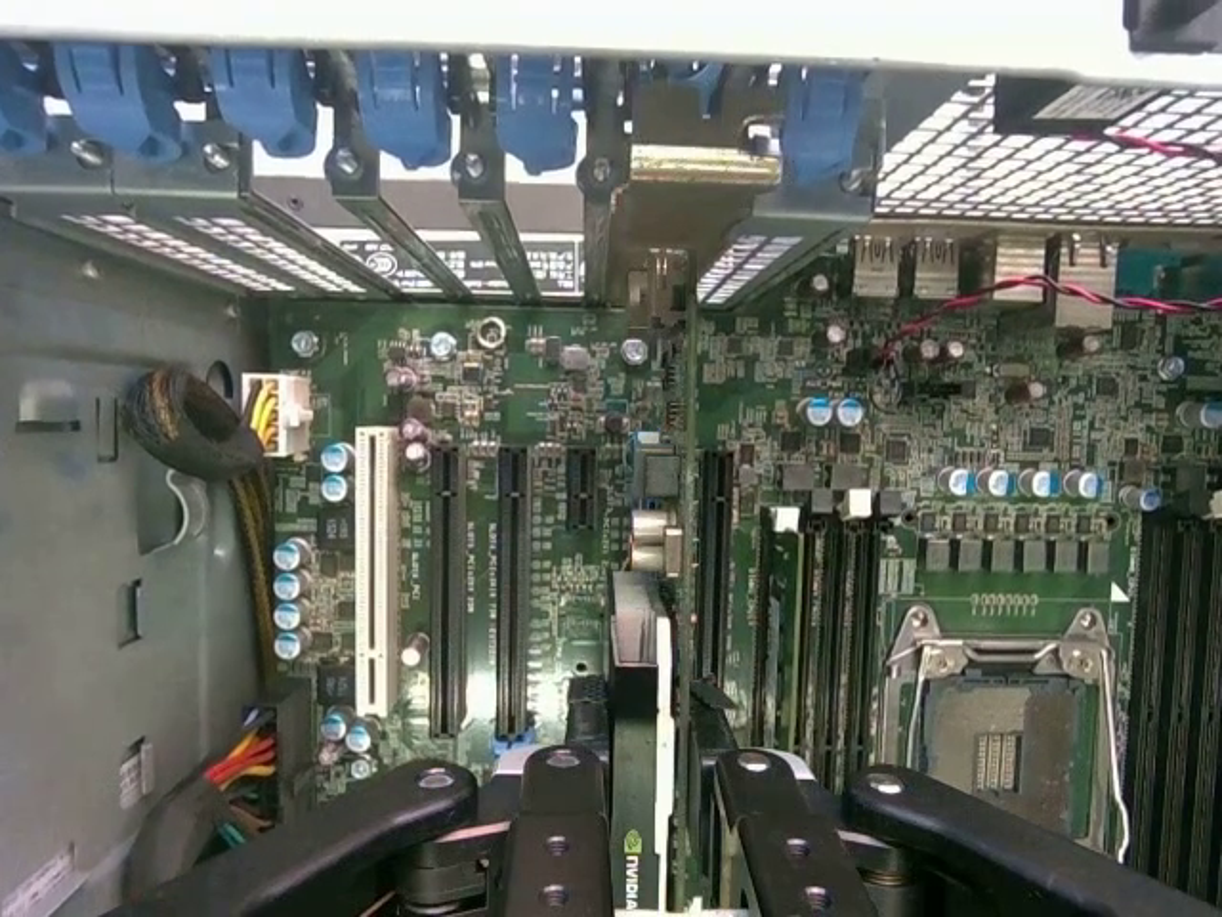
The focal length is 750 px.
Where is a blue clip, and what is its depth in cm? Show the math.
Location: (411, 98)
Edges: (362, 113), (445, 103)
Size in the image = √((445 − 362)² + (113 − 103)²) = 84 px
Actual size ≈ 1.2 cm
Depth = focal length × actual size ÷ size in the image = 750 × 1.2 ÷ 84 = 10.7 cm
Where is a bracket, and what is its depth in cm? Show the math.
Location: (678, 161)
Edges: (630, 162), (779, 168)
Size in the image = √((779 − 630)² + (168 − 162)²) = 149 px
Actual size ≈ 2.3 cm
Depth = focal length × actual size ÷ size in the image = 750 × 2.3 ÷ 149 = 11.6 cm
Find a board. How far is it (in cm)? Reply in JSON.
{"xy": [575, 383], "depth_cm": 23.1}
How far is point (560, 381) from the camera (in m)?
0.231
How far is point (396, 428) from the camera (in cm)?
22.6
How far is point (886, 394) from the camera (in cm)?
23.4
